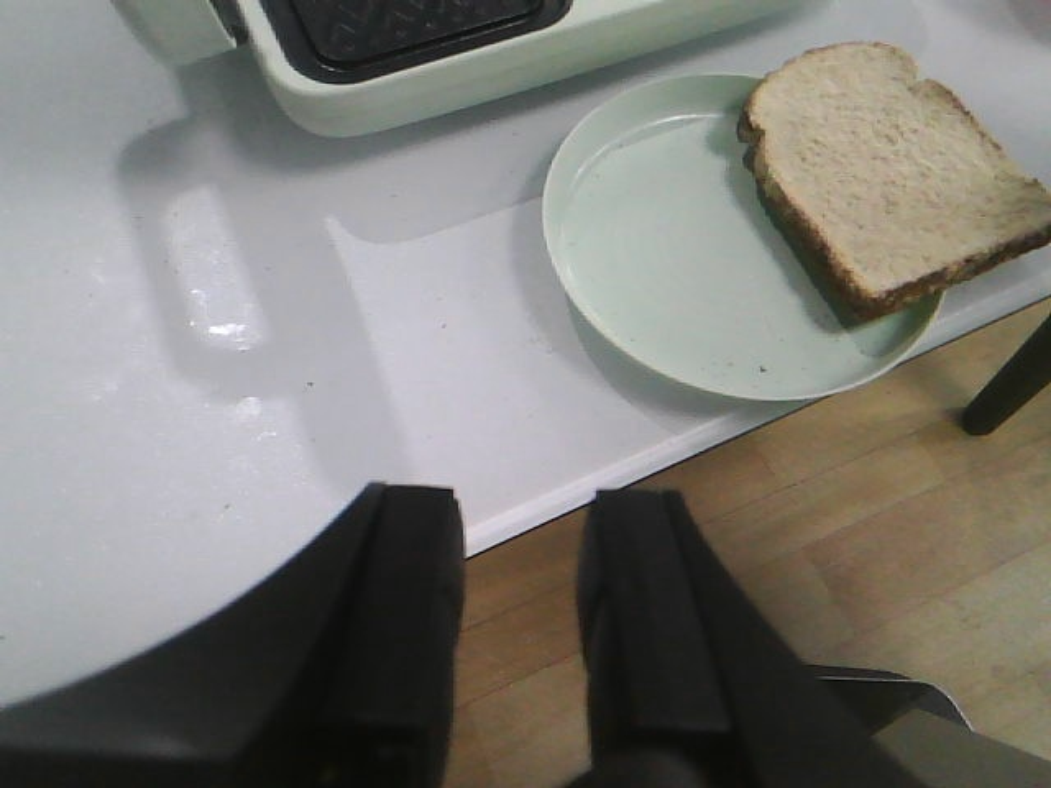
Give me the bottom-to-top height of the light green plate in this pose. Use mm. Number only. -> 17
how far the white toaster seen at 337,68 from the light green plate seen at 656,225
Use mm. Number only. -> 160
